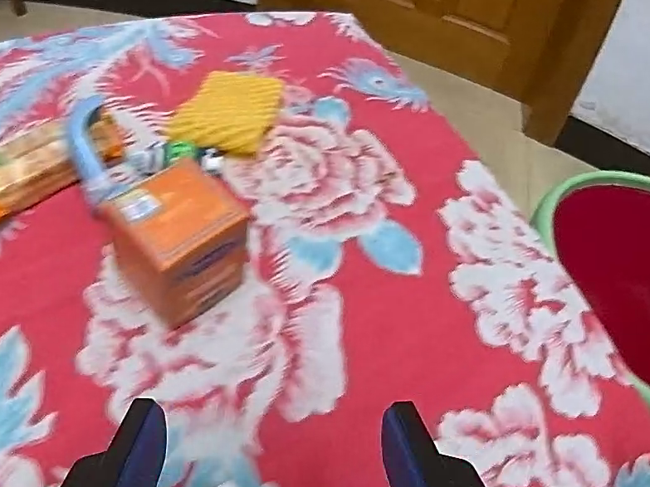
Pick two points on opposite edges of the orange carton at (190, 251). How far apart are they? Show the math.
Real span ≈ 6.2 cm
Opposite edges: (142, 181), (222, 297)
Apparent span = √((222 − 142)² + (297 − 181)²) = 141 px
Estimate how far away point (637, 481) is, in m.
0.198
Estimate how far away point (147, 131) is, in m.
0.311
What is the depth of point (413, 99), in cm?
37.5
